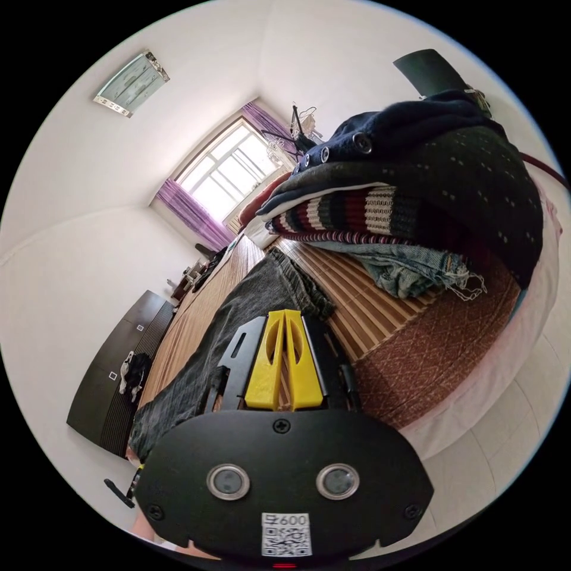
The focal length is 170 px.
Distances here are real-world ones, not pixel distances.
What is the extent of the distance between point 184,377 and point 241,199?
5206mm

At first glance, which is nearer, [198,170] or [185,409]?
[185,409]

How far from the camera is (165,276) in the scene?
3.270 meters

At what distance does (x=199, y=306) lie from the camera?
1032 millimetres

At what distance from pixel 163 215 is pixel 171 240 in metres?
1.076

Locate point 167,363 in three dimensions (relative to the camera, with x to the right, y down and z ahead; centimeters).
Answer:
(-79.2, 46.0, 88.7)

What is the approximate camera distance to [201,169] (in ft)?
12.513

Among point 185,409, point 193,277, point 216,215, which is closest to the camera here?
point 185,409

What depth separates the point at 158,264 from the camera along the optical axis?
10.763 ft

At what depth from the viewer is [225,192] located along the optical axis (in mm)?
4334

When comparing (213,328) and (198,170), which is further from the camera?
(198,170)

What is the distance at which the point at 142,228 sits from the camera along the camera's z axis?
3376mm

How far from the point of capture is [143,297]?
97.36 inches

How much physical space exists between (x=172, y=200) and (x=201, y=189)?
92.9cm

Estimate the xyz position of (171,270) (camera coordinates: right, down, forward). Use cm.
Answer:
(-284.5, -56.4, 351.4)

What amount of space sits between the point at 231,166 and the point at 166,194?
2.144 m

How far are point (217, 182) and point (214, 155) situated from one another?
2.806ft

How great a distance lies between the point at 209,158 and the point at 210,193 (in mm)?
1108

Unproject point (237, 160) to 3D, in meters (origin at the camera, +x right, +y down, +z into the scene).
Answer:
(-1.439, -3.861, 3.848)

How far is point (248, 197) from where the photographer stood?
173.06 inches

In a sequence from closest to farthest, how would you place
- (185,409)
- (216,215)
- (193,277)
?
1. (185,409)
2. (193,277)
3. (216,215)

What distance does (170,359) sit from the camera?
876 mm
